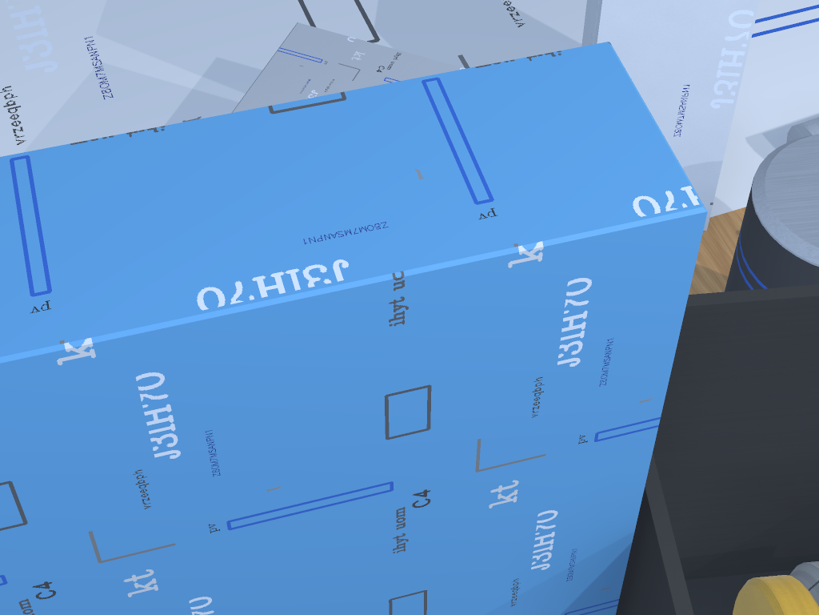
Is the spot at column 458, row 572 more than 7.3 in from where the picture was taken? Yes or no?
Yes.

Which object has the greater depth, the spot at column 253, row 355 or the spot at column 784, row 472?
Comparing how far the spot at column 253, row 355 and the spot at column 784, row 472 are from the camera, the farther is the spot at column 784, row 472.

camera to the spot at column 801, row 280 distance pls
The z-distance from the camera to the spot at column 801, row 280 is 21.1 in.

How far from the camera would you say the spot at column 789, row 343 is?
The spot at column 789, row 343 is at a depth of 17.7 in.

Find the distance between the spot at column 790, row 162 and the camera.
The camera is separated from the spot at column 790, row 162 by 21.8 in.

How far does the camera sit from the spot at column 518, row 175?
The picture puts the spot at column 518, row 175 at a depth of 11.6 in.

